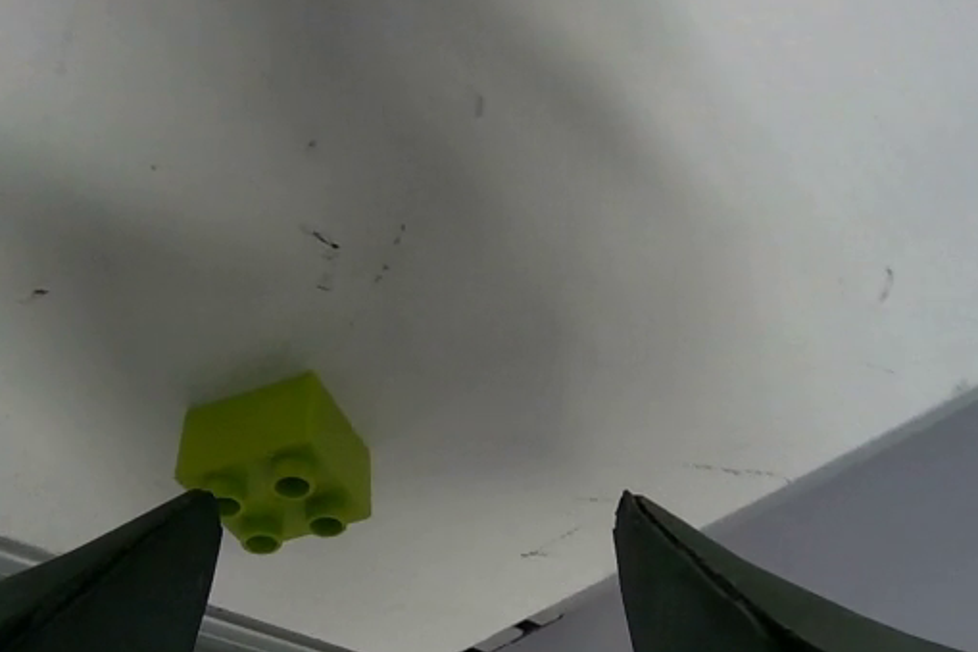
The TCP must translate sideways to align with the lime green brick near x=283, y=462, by 2.7 centimeters to the left.
